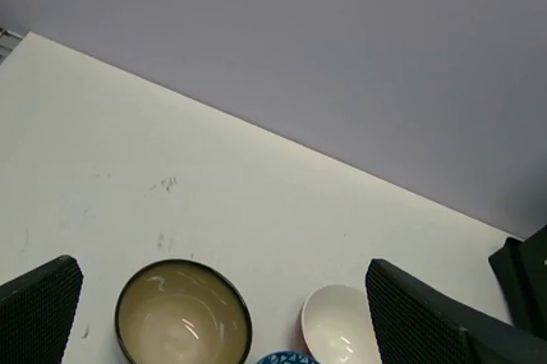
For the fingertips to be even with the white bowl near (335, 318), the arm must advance 17.6 centimetres.
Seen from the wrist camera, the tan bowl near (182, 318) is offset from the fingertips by 5.3 centimetres to the left.
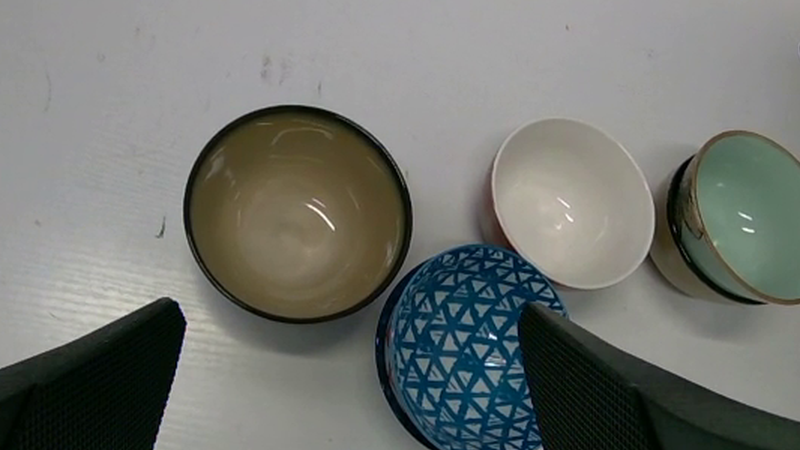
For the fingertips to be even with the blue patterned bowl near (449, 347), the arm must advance 10.1 centimetres.
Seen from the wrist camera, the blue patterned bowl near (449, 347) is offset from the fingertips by 5.3 centimetres to the right.
